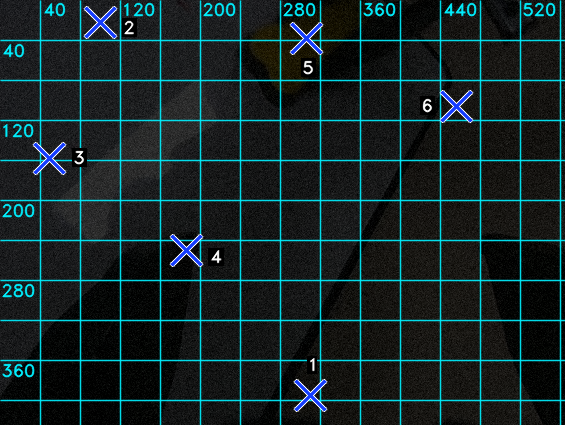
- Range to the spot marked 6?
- about 0.260 m
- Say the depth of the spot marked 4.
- about 0.101 m
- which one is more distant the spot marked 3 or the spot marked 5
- the spot marked 5
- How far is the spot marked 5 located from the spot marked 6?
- about 0.120 m
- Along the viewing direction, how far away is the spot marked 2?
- about 0.171 m
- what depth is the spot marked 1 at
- about 0.169 m
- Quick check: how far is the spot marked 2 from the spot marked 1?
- about 0.166 m
